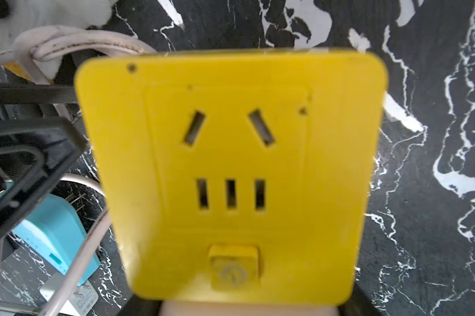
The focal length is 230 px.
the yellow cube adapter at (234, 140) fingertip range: 2.7 in
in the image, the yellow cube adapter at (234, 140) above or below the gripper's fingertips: above
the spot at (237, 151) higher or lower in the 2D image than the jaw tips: higher
